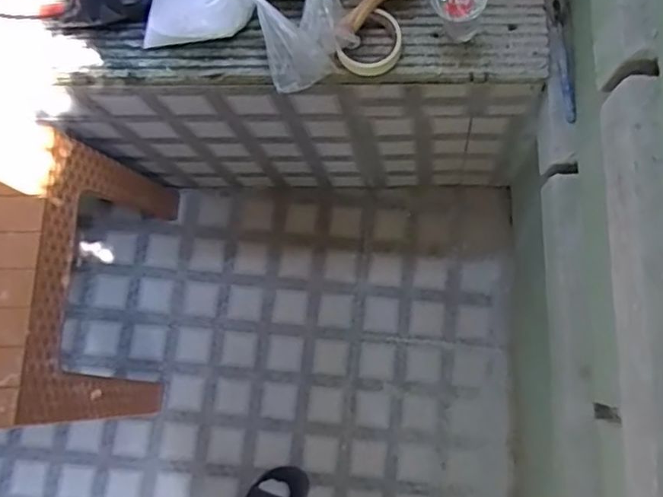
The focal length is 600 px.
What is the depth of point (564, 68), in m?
0.860
